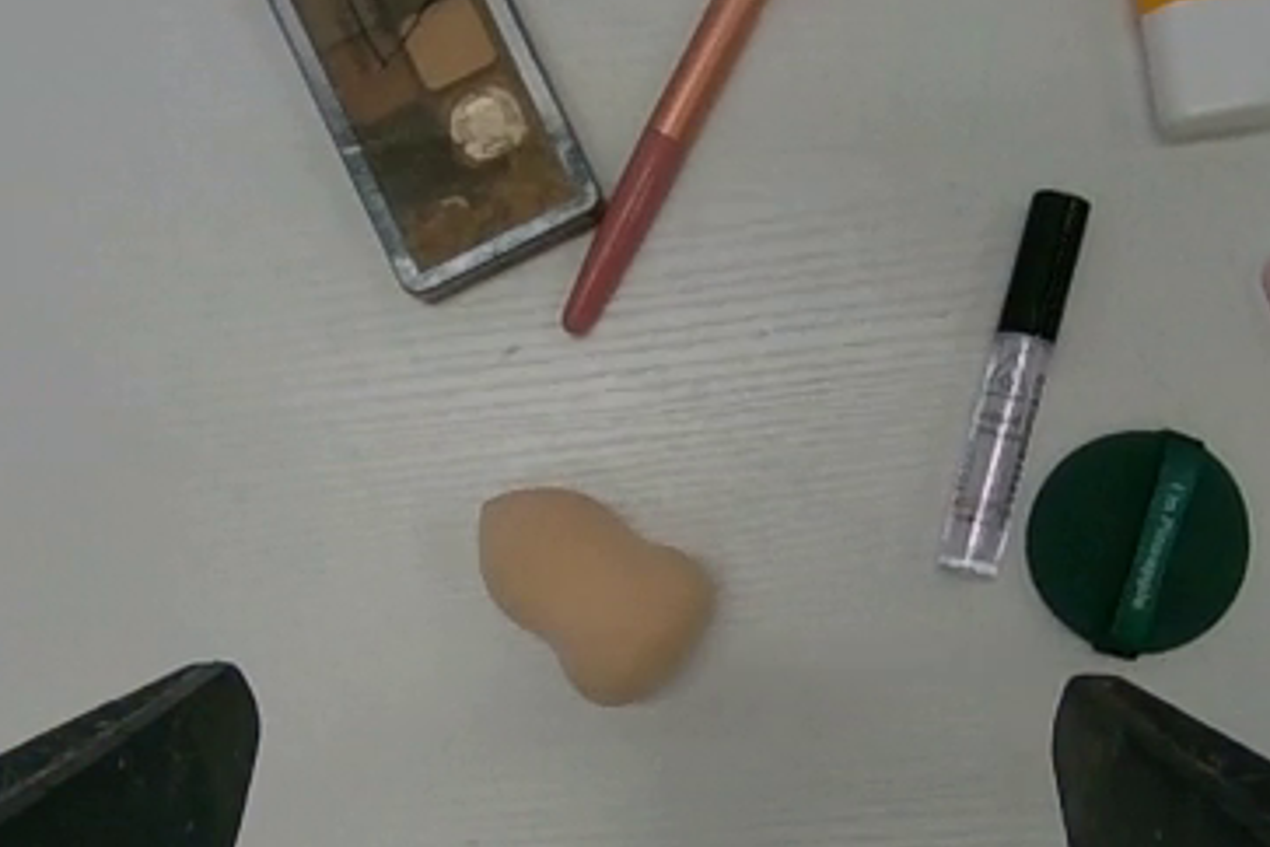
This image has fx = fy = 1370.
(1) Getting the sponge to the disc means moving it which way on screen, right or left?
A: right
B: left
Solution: A
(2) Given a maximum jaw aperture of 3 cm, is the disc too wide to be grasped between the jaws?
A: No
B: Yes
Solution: B
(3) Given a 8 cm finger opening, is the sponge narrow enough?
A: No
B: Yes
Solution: B
